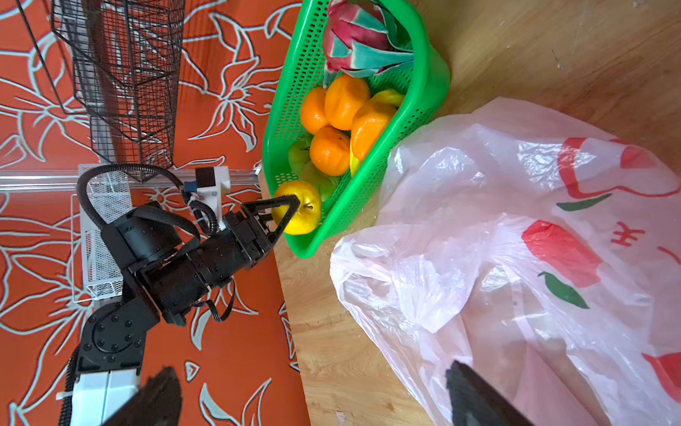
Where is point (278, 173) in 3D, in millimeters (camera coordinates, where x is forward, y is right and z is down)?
(589, -132, -78)

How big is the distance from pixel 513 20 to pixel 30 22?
2.014 feet

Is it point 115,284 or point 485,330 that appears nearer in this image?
point 485,330

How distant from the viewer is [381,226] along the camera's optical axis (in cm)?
26.4

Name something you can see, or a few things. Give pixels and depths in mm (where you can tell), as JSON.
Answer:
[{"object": "pink plastic bag", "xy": [536, 278], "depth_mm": 214}, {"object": "green basket", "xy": [430, 69], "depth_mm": 269}, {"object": "yellow round fruit", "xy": [302, 209]}]

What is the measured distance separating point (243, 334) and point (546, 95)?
0.76m

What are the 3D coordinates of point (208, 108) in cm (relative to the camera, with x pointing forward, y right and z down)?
(62.7, -30.2, -22.2)

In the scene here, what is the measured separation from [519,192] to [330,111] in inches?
11.66

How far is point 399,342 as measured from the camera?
315mm

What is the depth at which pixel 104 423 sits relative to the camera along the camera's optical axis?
0.06 m

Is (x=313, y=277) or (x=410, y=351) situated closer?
(x=410, y=351)

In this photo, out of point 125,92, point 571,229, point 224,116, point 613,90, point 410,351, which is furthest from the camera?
point 224,116

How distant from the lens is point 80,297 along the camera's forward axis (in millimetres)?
593

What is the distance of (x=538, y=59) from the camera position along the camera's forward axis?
0.913 feet

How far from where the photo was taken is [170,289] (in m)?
0.32

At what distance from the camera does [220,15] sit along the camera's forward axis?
1.515ft

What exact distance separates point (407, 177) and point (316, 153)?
20.5 centimetres

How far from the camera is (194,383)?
2.126 ft
